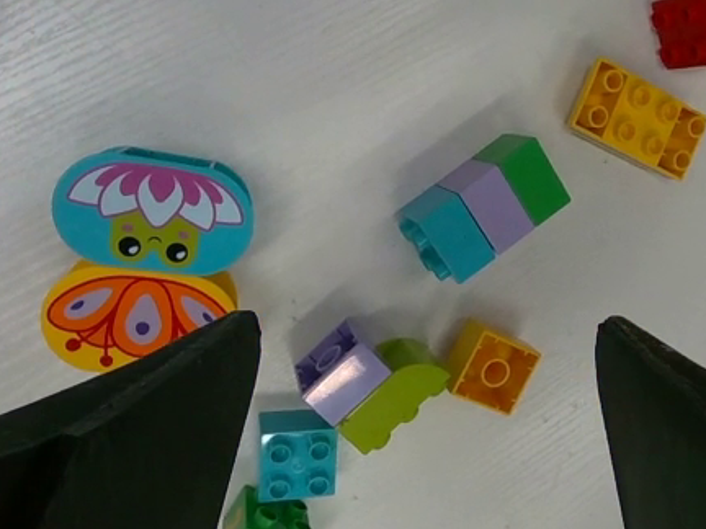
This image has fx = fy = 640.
### Which way must the cyan brick seen at 299,453 move to reach the red brick seen at 698,23, left or right?
right

### Does the cyan brick seen at 299,453 span more than 5cm in width? Reply YES or NO.
NO

### Tell me whether the orange brick seen at 495,368 needs to go down or up in the image to reach the cyan flower seen at 154,211.
up

### Against the orange brick seen at 495,368, is the cyan flower seen at 154,211 positioned right or left in this shot?
left

### Measured against the orange brick seen at 495,368, does the yellow brick seen at 639,118 sit left or right in the frame?
right

### Moving the orange butterfly seen at 116,317 horizontally to reach the red brick seen at 698,23: right or left?
right

### vertically in the picture, does the orange brick seen at 495,368 go down or up to reach the cyan brick seen at 299,453?
down

